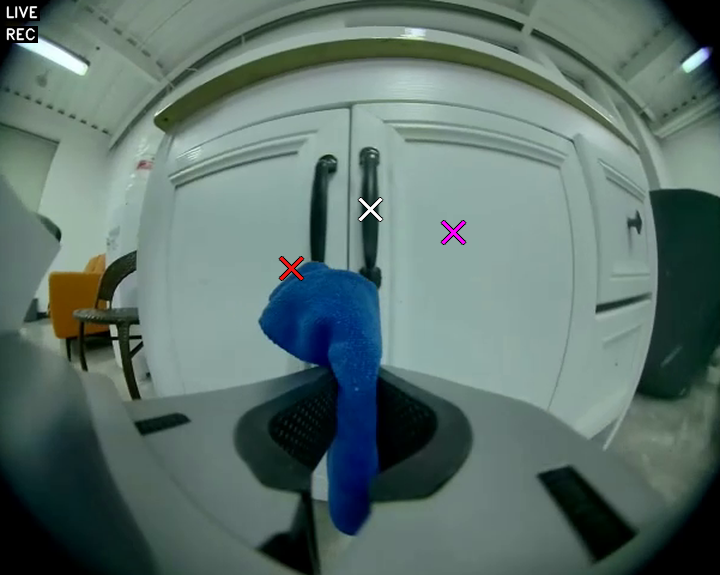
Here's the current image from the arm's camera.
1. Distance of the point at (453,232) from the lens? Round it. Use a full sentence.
The point at (453,232) is at a depth of 5 in.
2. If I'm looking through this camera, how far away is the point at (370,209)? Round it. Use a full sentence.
Looking through the camera, the point at (370,209) is about 5 in away.
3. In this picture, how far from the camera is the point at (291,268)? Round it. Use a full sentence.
By my estimate, the point at (291,268) is 6 in from the camera.
